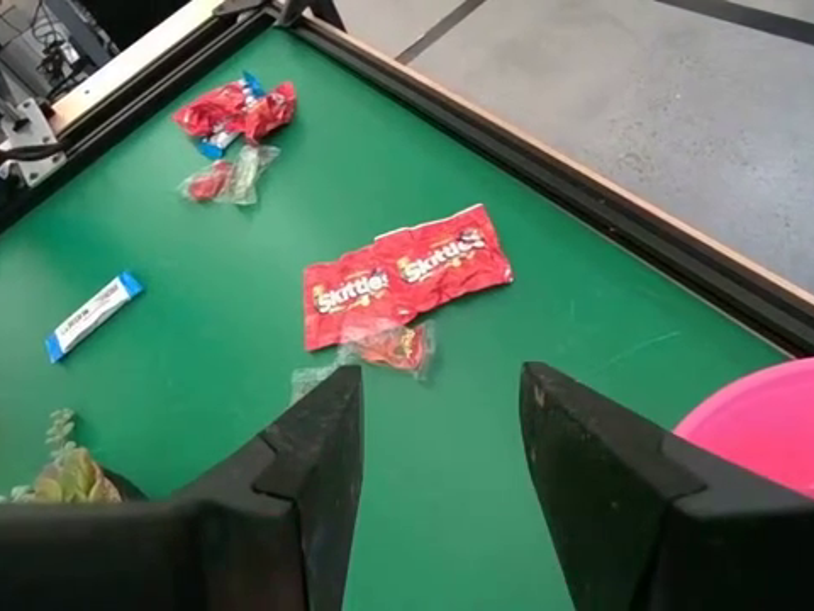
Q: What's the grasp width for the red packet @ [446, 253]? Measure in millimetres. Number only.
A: 72
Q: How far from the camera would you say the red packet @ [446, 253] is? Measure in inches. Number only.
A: 14.9
